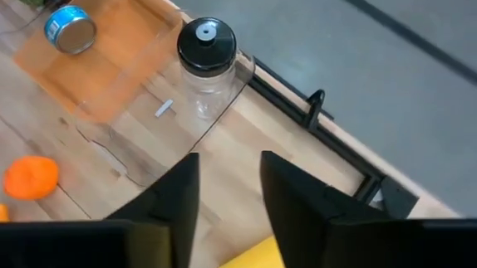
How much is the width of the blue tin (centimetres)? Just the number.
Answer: 8.3
